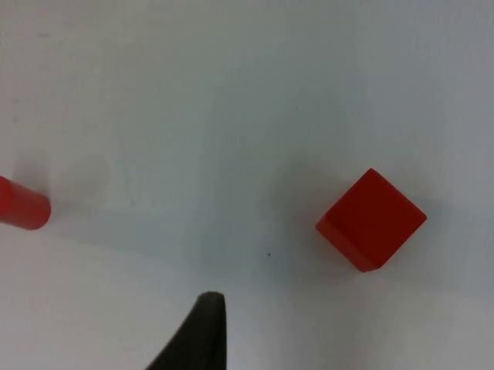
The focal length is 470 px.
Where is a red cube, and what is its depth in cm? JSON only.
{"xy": [373, 220], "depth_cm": 31.1}
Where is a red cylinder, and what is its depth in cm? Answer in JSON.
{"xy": [25, 208], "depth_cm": 33.0}
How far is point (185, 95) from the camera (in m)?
0.390
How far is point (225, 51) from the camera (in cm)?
39.9
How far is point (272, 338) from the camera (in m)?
0.343
